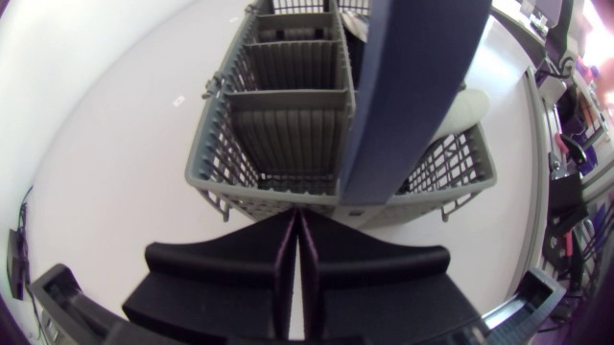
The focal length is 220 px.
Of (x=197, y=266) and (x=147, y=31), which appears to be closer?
(x=197, y=266)

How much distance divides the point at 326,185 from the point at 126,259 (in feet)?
0.816

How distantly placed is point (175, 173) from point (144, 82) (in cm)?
23.2

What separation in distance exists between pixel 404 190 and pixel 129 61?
59.8 cm

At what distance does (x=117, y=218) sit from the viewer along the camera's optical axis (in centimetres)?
19.9

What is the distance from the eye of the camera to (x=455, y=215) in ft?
0.576

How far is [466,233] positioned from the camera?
0.541ft

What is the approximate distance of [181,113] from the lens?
26.3cm

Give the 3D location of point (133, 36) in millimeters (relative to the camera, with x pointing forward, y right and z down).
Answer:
(404, -453, -330)

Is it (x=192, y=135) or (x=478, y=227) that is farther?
(x=192, y=135)

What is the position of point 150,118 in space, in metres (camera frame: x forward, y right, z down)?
(0.268, -0.221, -0.057)

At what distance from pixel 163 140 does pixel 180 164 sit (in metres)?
0.053

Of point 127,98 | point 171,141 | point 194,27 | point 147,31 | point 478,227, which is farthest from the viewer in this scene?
point 147,31

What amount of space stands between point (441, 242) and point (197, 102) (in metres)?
0.337

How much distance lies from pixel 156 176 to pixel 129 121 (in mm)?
140

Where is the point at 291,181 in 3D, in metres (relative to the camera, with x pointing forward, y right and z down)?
(0.204, -0.007, 0.024)

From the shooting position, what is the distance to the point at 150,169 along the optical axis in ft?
0.746

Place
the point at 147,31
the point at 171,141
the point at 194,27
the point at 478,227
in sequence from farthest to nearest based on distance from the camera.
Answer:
the point at 147,31 → the point at 194,27 → the point at 171,141 → the point at 478,227

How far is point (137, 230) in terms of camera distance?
0.191 meters

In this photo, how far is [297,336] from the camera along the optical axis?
5.49 inches

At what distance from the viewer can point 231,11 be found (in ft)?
1.322

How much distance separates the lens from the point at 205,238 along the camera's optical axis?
0.613 ft
